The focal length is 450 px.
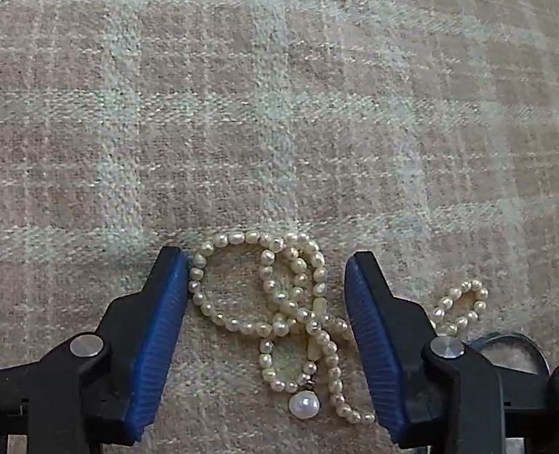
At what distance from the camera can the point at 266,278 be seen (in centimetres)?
12.5

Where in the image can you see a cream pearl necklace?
(298, 314)

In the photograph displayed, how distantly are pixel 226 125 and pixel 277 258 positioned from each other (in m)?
0.041

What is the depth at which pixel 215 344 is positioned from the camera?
0.119m

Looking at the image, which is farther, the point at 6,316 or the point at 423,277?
the point at 423,277

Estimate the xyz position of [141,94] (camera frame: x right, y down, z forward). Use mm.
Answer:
(-40, -37, 120)

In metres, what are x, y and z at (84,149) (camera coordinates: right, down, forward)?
(-0.053, -0.020, 0.113)

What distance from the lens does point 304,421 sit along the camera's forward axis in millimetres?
123

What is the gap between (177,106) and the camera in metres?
0.123

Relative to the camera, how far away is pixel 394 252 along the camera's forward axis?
0.454 ft

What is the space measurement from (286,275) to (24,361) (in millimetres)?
76

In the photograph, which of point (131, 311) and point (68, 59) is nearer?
point (131, 311)

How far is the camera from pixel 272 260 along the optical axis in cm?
12.6

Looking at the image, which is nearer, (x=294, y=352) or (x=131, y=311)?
(x=131, y=311)

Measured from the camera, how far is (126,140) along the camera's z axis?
11.7 centimetres

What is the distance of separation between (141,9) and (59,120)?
0.044 meters

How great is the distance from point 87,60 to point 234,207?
0.200 feet

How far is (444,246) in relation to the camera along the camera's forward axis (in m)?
0.145
